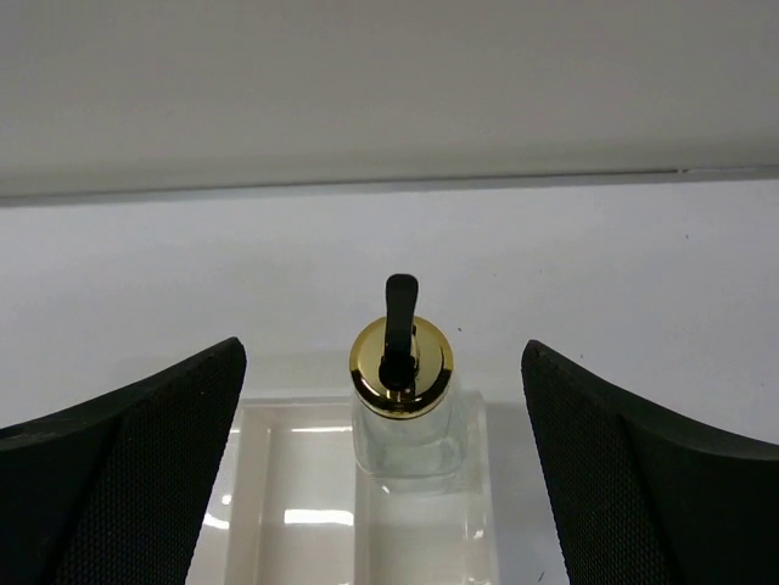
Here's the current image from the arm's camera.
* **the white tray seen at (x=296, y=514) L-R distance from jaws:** 0.078 m left
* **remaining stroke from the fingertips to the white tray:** 0.026 m
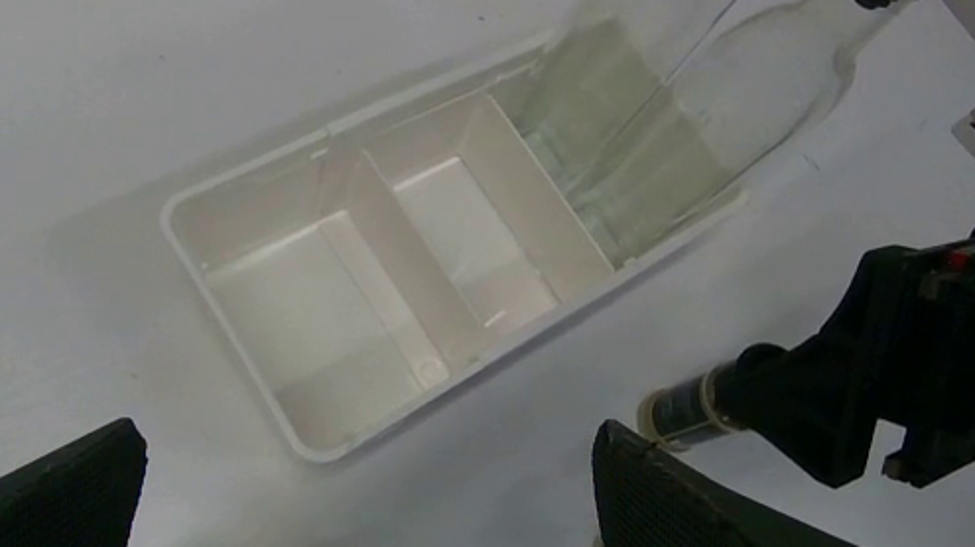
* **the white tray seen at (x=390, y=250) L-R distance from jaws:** 0.002 m right
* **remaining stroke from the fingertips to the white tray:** 0.242 m
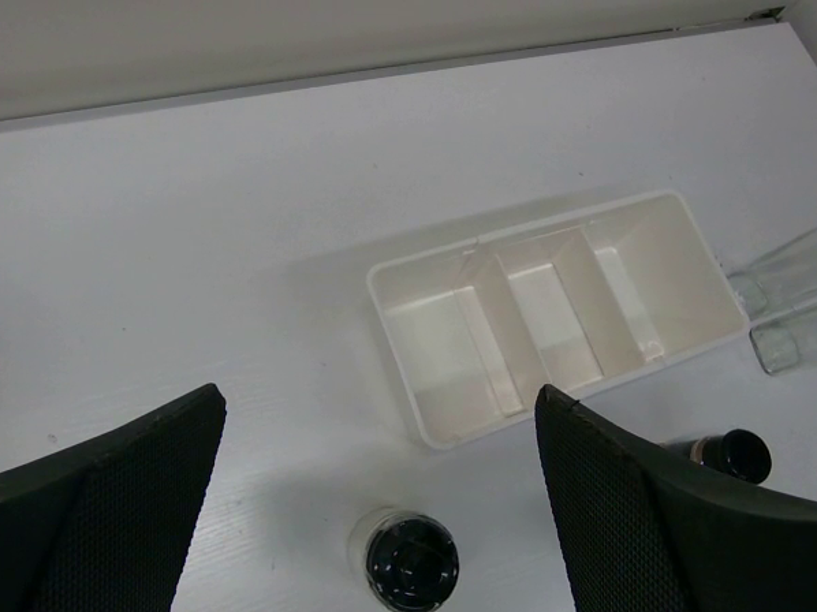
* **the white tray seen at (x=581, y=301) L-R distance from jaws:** 0.176 m right
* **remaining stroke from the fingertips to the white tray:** 0.261 m
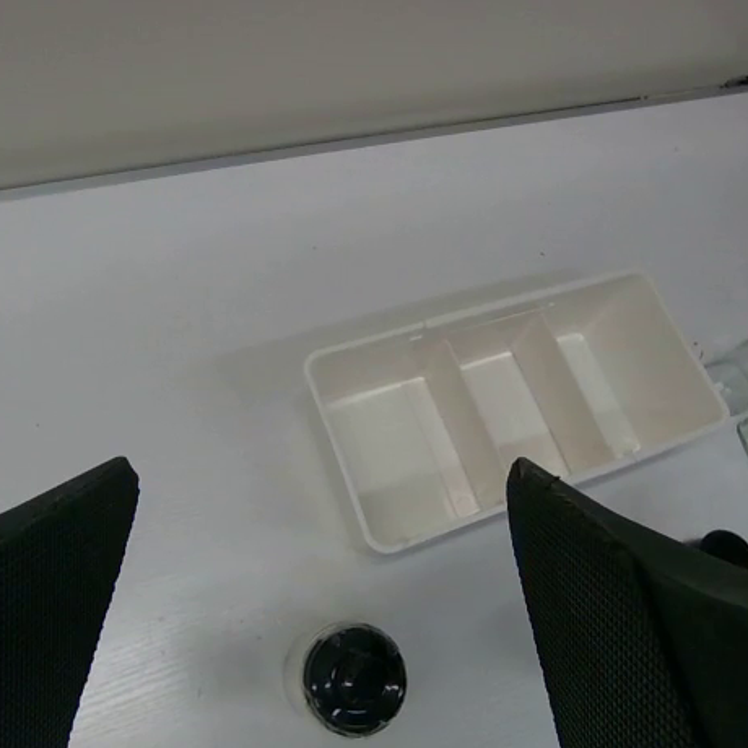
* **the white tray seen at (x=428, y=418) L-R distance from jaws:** 0.075 m right
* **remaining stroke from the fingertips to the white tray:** 0.241 m
